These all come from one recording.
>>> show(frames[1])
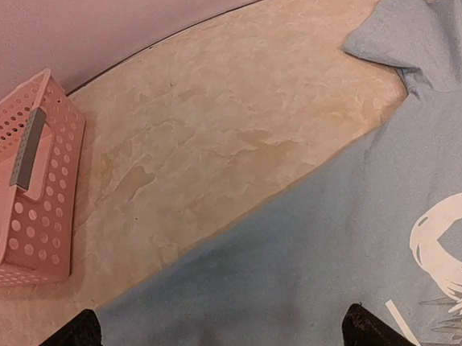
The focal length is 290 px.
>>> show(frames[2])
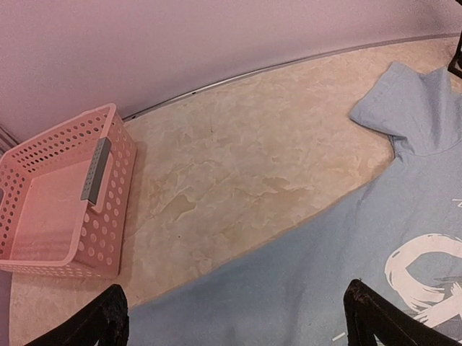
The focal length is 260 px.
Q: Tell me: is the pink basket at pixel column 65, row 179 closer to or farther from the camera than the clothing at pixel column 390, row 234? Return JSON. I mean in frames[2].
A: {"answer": "farther"}
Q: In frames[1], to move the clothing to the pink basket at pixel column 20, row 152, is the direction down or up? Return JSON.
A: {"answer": "up"}
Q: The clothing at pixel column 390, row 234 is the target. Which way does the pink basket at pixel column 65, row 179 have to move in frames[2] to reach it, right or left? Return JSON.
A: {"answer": "right"}
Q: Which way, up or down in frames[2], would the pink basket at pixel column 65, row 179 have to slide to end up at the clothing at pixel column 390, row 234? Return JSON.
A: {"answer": "down"}
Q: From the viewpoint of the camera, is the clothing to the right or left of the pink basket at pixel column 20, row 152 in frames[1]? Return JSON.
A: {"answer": "right"}
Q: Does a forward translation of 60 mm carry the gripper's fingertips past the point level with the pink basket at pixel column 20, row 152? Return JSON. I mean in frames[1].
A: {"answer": false}
